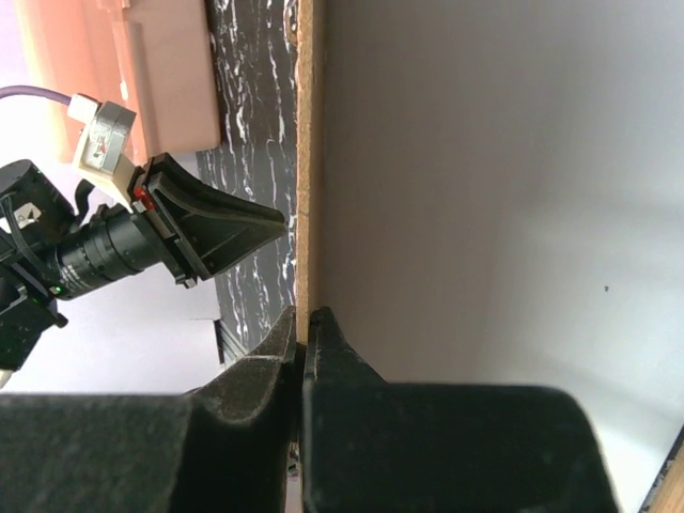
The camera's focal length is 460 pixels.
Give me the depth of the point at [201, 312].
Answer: 88.3 cm.
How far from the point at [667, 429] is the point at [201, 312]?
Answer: 80.3 cm.
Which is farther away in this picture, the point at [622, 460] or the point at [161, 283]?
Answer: The point at [161, 283].
